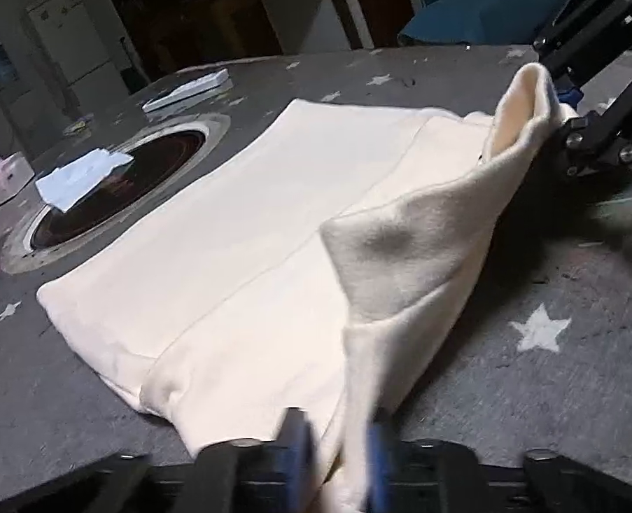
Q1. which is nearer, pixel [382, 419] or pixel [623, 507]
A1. pixel [623, 507]

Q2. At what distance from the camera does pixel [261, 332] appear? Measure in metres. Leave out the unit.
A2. 0.213

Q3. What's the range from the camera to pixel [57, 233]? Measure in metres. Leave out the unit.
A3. 0.525

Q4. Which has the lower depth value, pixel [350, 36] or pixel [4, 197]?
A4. pixel [4, 197]

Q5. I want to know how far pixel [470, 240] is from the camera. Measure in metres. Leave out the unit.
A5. 0.162

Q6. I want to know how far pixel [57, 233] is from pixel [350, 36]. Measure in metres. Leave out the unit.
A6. 2.517

